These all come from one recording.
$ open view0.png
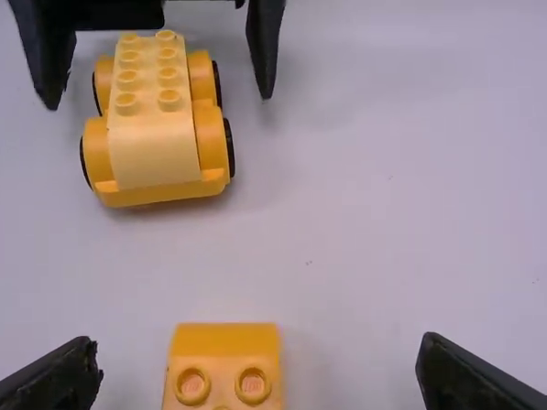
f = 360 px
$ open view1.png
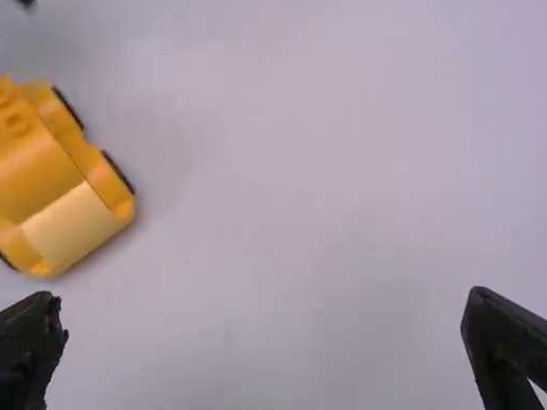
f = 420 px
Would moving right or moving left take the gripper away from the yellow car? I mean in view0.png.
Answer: Right
